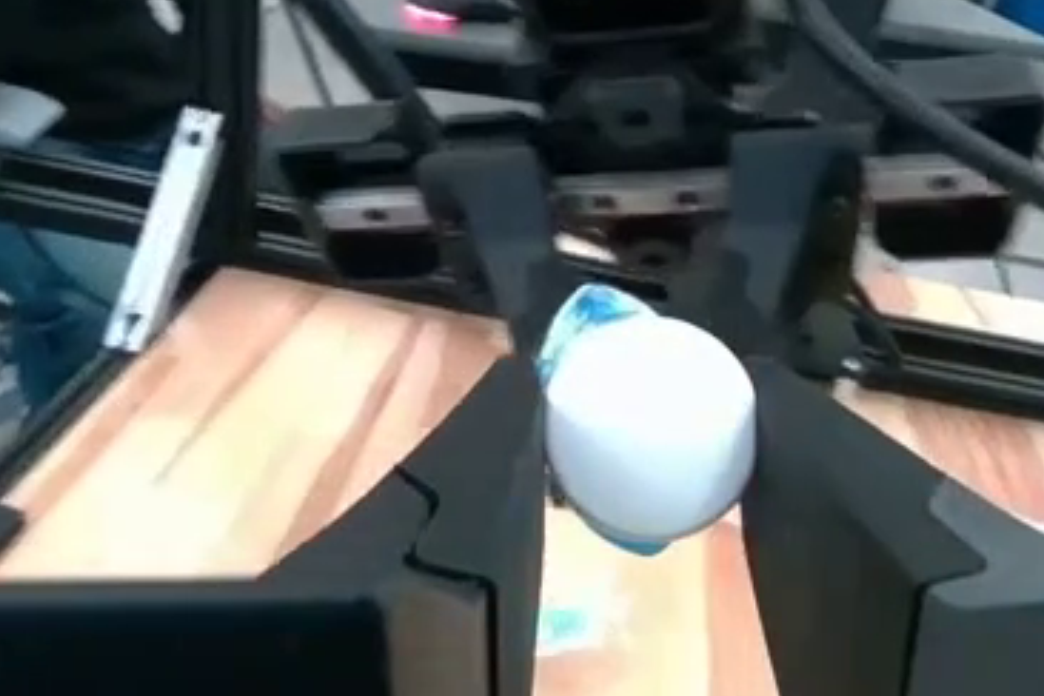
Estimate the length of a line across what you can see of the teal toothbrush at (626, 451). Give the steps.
Real span ≈ 2.4 cm
Opposite edges: (591, 528), (686, 323)
Span in the image = √((686 - 591)² + (528 - 323)²) = 226 px
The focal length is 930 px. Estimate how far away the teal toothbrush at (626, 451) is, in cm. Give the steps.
Distance = focal length · real span / span in the image = 930 · 2.4 / 226 = 9.9 cm
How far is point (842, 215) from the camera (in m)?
0.204
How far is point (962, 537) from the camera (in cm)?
6.4
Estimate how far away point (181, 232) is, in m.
0.551
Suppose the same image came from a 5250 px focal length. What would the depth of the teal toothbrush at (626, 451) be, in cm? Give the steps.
Distance = focal length · real span / span in the image = 5250 · 2.4 / 226 = 55.8 cm
